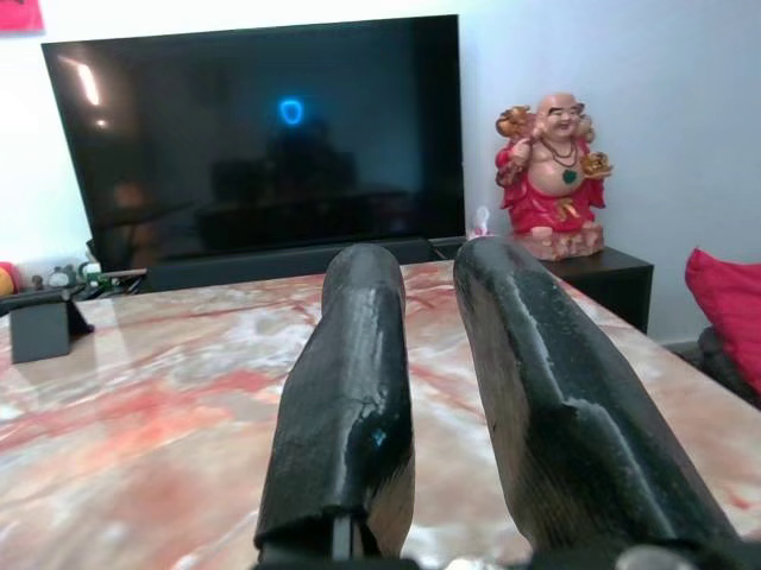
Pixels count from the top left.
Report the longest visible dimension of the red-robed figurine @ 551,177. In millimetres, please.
429 mm
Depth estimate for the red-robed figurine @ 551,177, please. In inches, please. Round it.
50 in
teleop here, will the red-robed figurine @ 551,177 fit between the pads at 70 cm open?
yes
